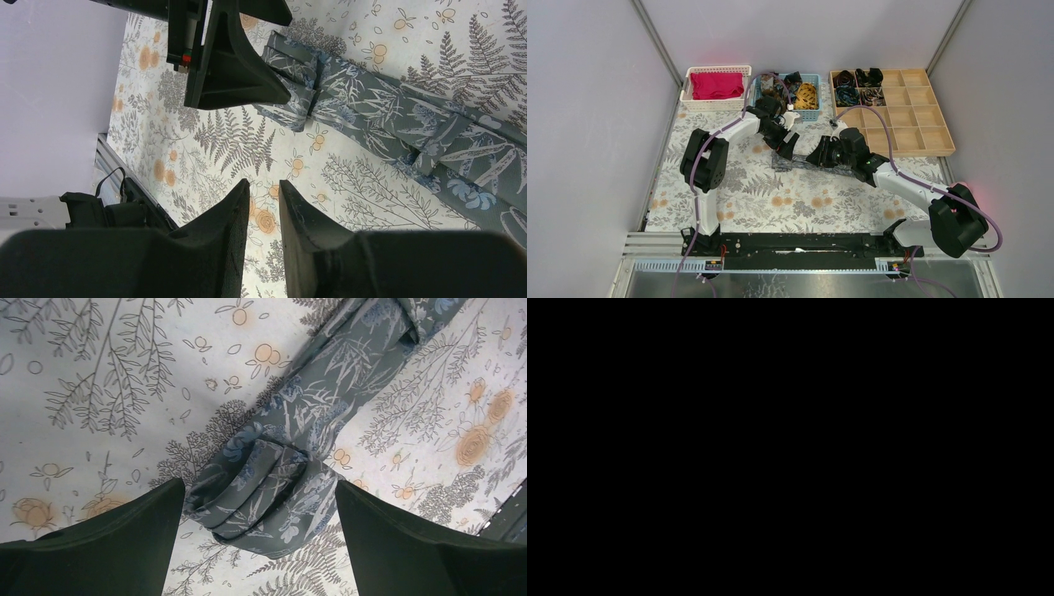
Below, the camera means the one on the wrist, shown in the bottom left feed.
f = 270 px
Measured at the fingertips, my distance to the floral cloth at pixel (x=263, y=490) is 5 millimeters.
